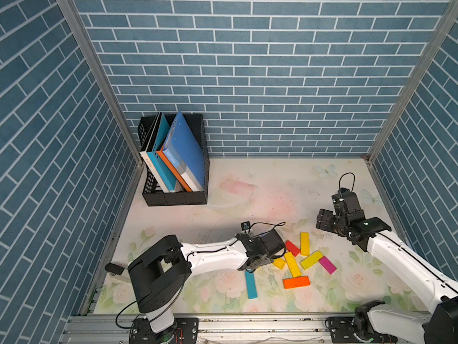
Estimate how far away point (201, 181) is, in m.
1.032
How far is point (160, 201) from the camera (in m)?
1.027
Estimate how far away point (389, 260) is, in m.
0.529
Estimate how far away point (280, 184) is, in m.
1.137
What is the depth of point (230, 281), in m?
0.856
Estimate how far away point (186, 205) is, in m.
1.055
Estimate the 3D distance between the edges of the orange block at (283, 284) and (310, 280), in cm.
9.5
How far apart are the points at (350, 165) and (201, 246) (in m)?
0.957
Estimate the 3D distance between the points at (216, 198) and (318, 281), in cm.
52.4
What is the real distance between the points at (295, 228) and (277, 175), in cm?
28.9
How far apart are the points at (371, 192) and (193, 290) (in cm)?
86.8
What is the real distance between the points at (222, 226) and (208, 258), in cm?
49.5
